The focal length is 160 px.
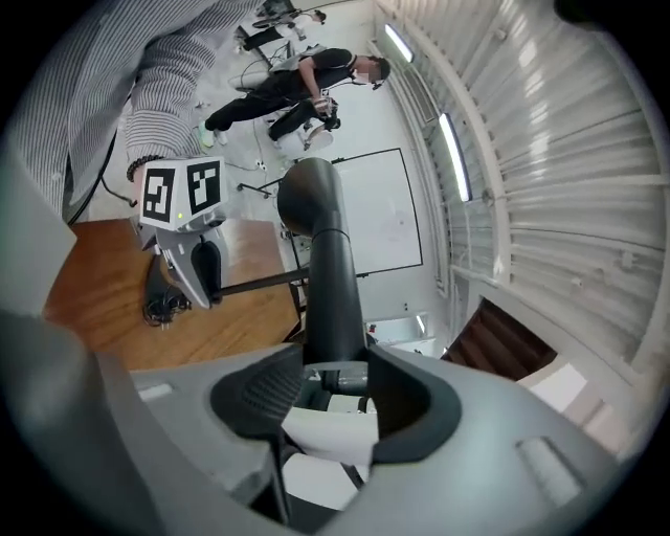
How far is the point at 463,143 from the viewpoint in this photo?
5.235 feet

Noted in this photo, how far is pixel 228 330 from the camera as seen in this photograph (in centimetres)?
46.7

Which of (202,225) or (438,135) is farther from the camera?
(438,135)

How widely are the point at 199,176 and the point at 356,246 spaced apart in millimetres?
1577

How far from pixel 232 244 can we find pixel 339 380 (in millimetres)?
2399

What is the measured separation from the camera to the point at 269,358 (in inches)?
2.70

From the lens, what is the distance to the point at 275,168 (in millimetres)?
2543

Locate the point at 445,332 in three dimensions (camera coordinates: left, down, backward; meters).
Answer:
(-2.635, 1.593, -3.224)

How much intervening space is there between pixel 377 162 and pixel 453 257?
8.425 feet

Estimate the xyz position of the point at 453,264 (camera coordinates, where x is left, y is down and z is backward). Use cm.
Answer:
(-229.4, -4.4, -268.1)

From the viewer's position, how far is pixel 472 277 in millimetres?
1910

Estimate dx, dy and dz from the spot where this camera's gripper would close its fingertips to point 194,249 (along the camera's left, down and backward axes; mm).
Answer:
(173, -74, -53)

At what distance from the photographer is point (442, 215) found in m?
2.675

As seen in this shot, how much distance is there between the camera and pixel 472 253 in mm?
2167

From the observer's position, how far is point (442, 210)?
2.777m

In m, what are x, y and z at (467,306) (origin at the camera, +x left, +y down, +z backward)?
(-2.431, 0.737, -2.401)

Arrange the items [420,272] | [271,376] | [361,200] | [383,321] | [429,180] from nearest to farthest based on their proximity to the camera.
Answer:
1. [271,376]
2. [361,200]
3. [429,180]
4. [420,272]
5. [383,321]

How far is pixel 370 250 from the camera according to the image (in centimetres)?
163.2

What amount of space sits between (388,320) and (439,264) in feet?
6.010

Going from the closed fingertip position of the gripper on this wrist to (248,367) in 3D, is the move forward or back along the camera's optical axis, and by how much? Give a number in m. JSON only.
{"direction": "back", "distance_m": 0.047}

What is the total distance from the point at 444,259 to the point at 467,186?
1571 millimetres

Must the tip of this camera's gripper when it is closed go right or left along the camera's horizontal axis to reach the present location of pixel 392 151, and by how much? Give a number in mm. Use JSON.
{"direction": "right", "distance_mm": 563}

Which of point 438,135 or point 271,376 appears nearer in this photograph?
point 271,376

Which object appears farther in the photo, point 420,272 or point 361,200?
point 420,272

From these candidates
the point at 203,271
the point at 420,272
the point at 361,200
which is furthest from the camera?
the point at 420,272

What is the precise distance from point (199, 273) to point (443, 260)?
344.7 cm

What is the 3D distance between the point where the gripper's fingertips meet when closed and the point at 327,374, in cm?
260.5
